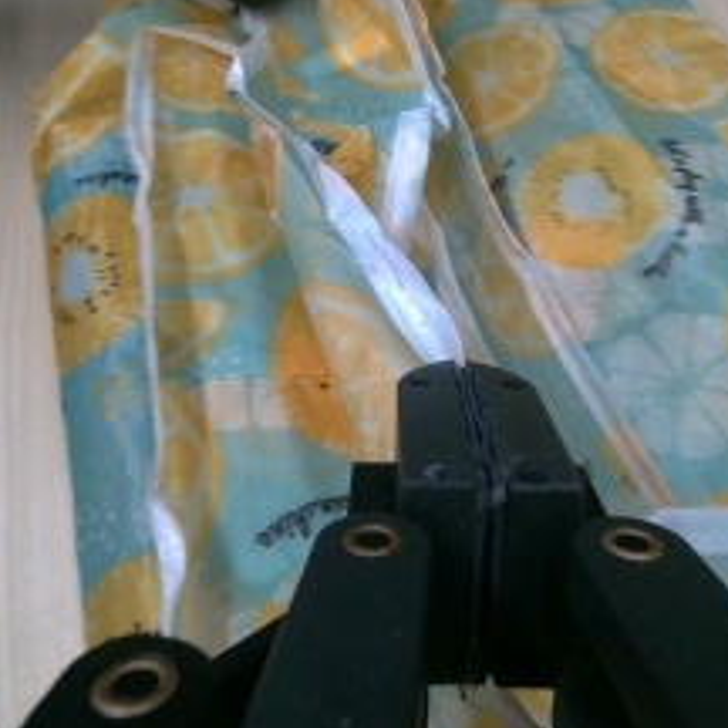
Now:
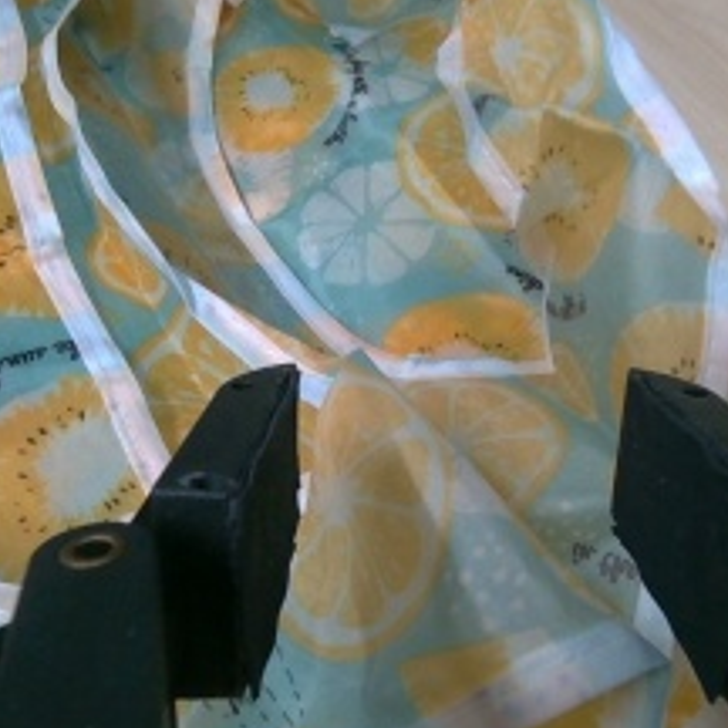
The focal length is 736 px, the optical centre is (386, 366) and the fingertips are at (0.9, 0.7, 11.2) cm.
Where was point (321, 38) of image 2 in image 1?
[647, 129]
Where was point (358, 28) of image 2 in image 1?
[688, 121]
